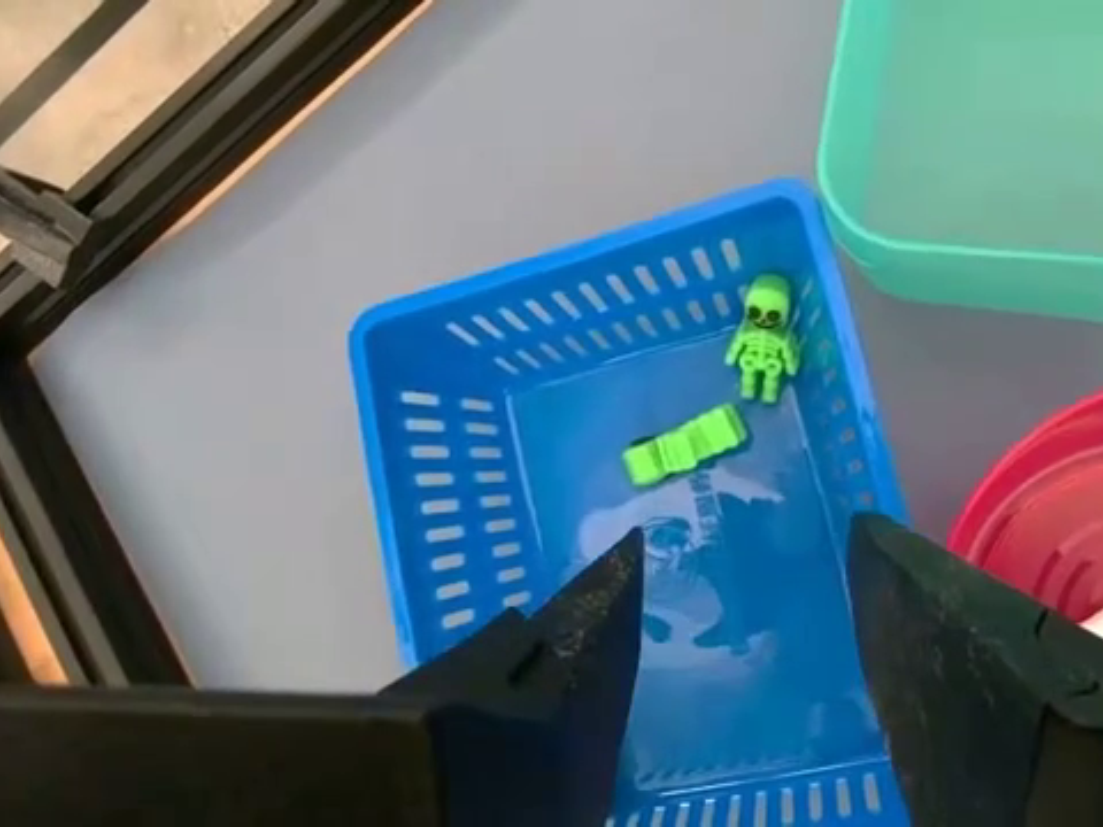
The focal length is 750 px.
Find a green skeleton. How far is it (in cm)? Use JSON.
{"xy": [761, 348], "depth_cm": 19.0}
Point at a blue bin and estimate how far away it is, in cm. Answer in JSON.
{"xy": [548, 359], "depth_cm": 21.3}
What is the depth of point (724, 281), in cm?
18.8
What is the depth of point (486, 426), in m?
0.215
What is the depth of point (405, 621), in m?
0.167
